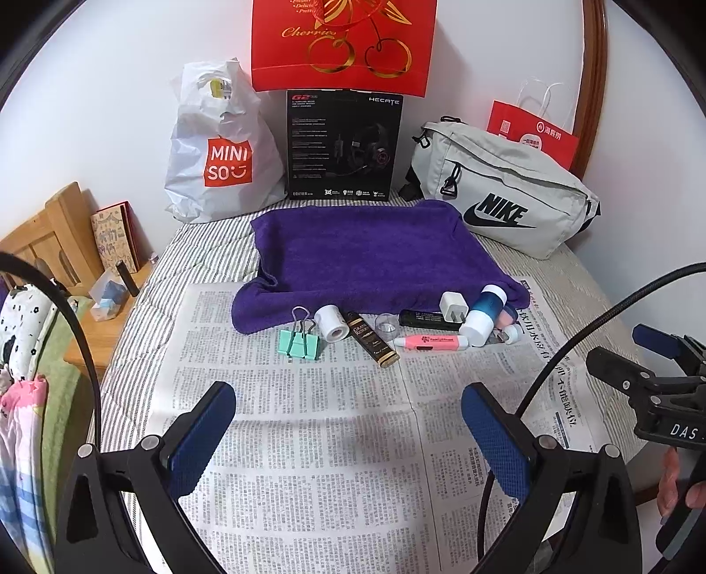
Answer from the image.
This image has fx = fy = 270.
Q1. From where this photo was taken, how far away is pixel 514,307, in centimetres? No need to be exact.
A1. 35

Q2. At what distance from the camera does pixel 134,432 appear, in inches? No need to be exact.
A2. 8

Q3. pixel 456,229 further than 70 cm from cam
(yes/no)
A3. No

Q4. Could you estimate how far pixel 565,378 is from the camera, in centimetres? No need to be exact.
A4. 26

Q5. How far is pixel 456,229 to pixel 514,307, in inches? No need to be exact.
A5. 7

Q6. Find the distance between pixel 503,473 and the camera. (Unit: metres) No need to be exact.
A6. 0.07

